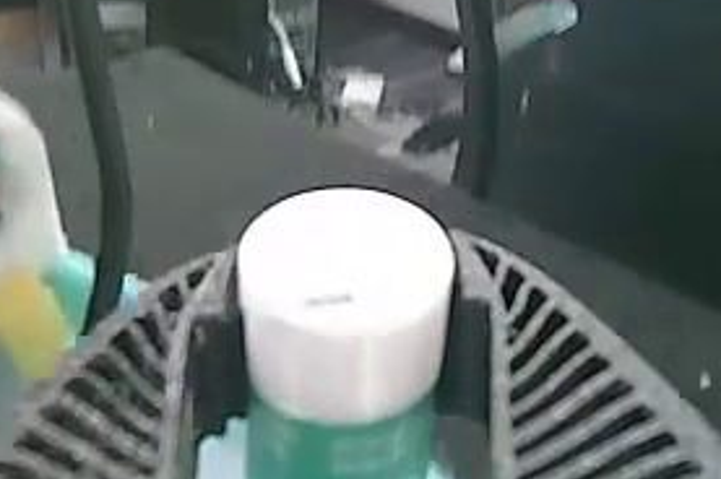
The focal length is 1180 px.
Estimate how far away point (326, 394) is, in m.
0.12
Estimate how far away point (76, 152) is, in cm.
60.0
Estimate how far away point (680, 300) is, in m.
0.50
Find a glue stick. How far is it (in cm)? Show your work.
Pixel: (344, 269)
Opposite edges: (248, 432), (433, 432)
Size in the image = 433 - 248 = 185 px
Real size: about 1.9 cm
Distance from the camera = focal length * real size / size in the image = 1180 * 1.9 / 185 = 12.1 cm
